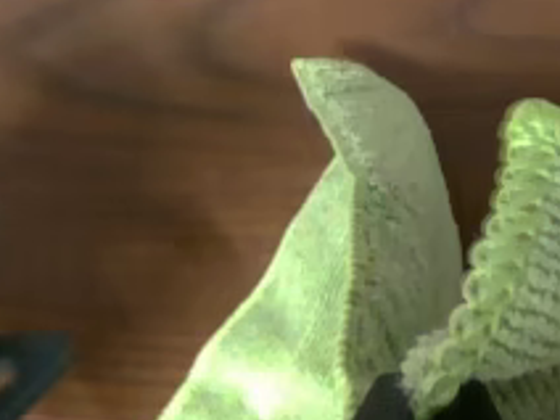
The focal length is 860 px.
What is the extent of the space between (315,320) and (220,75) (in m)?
0.116

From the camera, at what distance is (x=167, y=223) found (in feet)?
1.121

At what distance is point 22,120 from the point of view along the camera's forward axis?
38.2cm

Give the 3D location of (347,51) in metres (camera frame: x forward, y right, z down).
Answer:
(0.332, 0.027, -0.062)

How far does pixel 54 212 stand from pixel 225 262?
8.0 cm

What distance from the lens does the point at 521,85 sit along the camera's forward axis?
0.301m

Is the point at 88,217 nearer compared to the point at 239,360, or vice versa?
the point at 239,360

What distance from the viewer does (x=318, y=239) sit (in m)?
0.296

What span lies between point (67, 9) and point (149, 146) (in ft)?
0.275

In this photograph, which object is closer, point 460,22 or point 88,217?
point 460,22

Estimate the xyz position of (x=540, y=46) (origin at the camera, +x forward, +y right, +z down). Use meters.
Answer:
(0.301, 0.096, -0.060)

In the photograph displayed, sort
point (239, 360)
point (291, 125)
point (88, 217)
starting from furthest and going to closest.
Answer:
point (88, 217) > point (291, 125) > point (239, 360)

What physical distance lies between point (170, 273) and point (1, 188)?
90 mm

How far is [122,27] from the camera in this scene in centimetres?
37.6

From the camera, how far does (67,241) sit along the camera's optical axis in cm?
35.6

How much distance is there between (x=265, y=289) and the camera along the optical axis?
0.304 metres

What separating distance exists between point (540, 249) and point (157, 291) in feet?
0.833

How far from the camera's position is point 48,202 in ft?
1.198

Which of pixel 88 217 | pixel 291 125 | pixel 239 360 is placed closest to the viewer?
pixel 239 360

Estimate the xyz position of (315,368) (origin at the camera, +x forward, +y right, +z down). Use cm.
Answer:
(28.5, 1.3, 5.1)

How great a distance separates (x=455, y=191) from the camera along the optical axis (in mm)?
299

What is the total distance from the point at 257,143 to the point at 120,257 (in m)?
0.068

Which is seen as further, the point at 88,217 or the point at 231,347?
the point at 88,217
